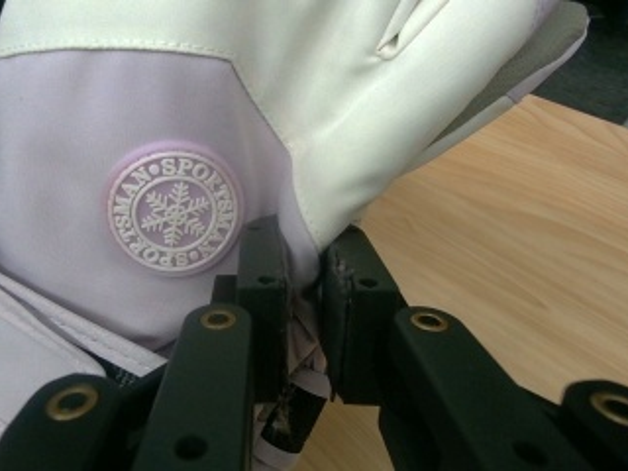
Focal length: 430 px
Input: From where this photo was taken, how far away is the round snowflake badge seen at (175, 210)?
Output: Around 3.7 inches.
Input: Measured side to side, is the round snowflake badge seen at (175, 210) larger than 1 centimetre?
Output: yes
